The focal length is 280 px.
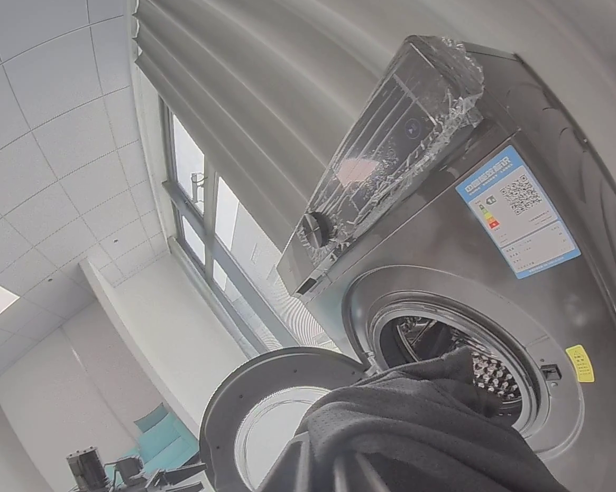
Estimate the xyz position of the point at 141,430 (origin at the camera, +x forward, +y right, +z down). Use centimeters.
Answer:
(294.0, -238.3, 247.0)

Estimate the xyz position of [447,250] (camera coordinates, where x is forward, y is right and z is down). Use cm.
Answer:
(28.1, 15.2, 0.1)

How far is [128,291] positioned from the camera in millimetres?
3610

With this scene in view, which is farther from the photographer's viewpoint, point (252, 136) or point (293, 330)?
point (293, 330)

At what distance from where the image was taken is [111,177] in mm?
2409

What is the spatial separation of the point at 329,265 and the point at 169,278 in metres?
4.041

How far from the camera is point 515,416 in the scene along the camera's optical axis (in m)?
0.337

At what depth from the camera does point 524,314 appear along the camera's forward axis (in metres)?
0.233

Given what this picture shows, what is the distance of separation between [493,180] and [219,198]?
243.6 cm

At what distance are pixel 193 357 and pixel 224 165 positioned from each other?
3072mm

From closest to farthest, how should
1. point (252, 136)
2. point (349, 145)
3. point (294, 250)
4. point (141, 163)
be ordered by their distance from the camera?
point (349, 145)
point (294, 250)
point (252, 136)
point (141, 163)

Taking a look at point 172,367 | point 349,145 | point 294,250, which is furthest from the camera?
point 172,367

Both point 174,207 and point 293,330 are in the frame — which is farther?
point 174,207

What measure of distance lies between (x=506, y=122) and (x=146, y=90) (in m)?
2.672

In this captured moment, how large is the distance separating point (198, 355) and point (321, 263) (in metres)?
3.723

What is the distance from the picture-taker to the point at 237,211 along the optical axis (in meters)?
2.328

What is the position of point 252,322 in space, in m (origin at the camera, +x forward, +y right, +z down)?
(3.649, -0.774, 1.036)

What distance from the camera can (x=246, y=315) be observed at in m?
3.695

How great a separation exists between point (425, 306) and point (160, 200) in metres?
3.520

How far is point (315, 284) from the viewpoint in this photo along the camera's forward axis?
56.0cm

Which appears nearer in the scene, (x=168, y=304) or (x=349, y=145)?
(x=349, y=145)

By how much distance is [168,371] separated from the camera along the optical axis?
10.699ft

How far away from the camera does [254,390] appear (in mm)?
516
